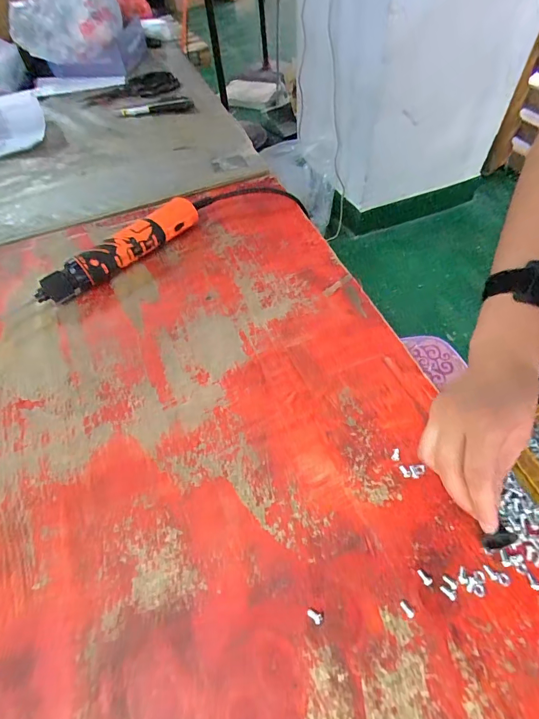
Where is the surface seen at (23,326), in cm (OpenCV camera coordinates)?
(-30.1, -4.1, 46.6)

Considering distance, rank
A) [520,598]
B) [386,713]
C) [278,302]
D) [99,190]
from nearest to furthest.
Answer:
[386,713], [520,598], [278,302], [99,190]

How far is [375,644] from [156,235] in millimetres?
503

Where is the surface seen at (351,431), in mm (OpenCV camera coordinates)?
(78, 69, 364)

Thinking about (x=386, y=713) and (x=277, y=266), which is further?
(x=277, y=266)

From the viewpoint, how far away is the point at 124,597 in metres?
0.295

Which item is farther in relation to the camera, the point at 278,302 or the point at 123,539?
the point at 278,302

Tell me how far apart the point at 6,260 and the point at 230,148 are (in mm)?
405

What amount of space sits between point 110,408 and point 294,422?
18.9cm

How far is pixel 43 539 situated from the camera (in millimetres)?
323

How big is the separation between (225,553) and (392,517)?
5.55 inches

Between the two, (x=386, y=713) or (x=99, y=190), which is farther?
(x=99, y=190)

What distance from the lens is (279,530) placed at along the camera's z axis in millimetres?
317

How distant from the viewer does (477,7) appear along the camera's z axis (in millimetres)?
1133

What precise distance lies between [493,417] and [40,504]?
1.257 feet

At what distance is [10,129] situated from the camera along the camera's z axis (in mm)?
752

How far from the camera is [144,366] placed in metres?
0.419

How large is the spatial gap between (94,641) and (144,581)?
0.158 ft

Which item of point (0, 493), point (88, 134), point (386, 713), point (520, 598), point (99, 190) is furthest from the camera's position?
point (88, 134)

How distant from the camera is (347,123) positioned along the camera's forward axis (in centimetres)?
143.9

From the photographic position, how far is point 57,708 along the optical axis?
26.2cm

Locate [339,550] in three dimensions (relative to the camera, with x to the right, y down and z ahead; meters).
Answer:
(0.056, 0.153, 0.306)

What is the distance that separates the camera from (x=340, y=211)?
5.415ft
